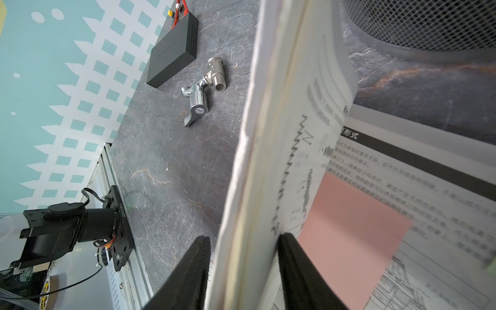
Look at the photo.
**Question:** Which sits nearest the claw tips: the tap @ 201,88 or the black box @ 171,58?
1: the black box
2: the tap
**Answer:** 2

**Question:** Distance, please: fingertips to the pink sticky note @ 354,241.
1: 0.109 m
2: 0.289 m
3: 0.177 m
4: 0.473 m
**Answer:** 1

